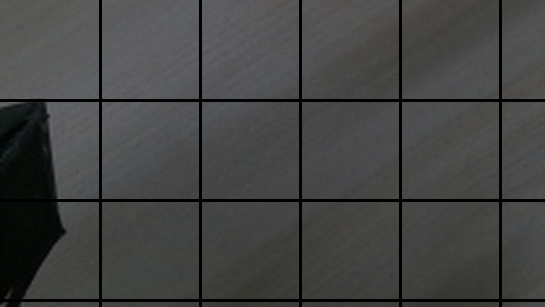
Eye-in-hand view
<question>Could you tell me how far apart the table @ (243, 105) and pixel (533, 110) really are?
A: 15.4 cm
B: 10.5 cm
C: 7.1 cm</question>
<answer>C</answer>
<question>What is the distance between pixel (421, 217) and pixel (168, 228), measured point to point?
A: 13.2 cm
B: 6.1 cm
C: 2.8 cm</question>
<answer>B</answer>
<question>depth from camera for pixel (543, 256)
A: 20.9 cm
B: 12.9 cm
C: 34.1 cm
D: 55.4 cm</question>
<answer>B</answer>
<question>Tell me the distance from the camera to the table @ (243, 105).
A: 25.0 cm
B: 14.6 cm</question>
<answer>B</answer>
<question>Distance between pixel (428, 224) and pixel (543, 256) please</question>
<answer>2.6 cm</answer>
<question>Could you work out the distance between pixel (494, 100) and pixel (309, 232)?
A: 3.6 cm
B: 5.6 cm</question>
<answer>B</answer>
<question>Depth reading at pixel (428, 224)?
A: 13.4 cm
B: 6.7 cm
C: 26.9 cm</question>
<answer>A</answer>
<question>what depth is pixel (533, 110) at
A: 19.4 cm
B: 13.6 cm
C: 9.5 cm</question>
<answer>B</answer>
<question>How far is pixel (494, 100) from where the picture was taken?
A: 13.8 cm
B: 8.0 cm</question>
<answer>A</answer>
